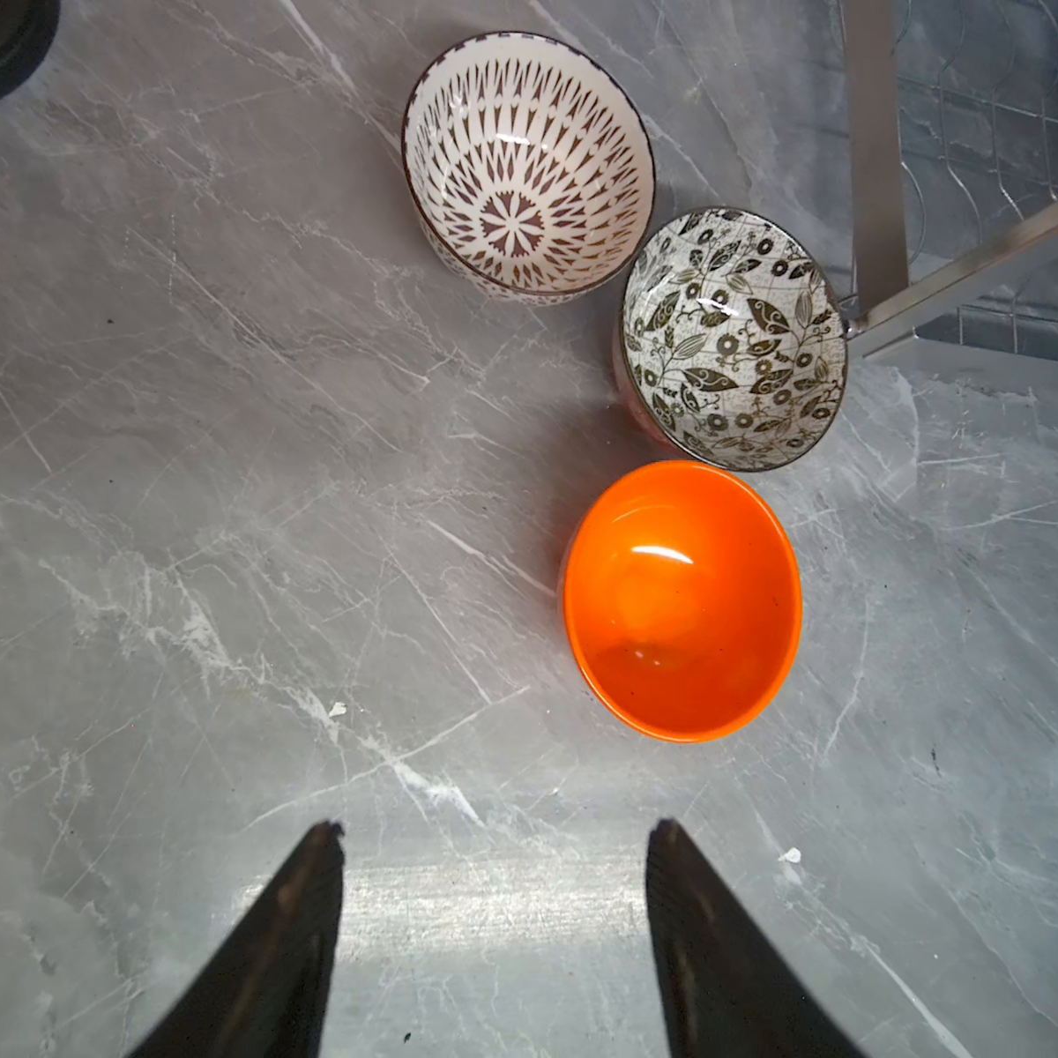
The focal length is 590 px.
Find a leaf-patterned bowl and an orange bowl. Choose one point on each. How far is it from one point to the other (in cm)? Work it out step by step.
Leaf-patterned bowl: at (732, 336), depth ≈ 31.8 cm
Orange bowl: at (685, 607), depth ≈ 29.0 cm
Difference across the image ≈ 13.7 cm
Depth difference = 31.8 − 29.0 = 2.8 cm
Distance = √(difference across the image² + depth difference²) = √(13.7² + 2.8²) = 14.0 cm
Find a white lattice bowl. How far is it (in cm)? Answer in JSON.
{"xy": [526, 152], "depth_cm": 29.7}
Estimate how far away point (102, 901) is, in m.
0.24
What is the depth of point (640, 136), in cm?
26.8
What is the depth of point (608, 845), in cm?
29.1
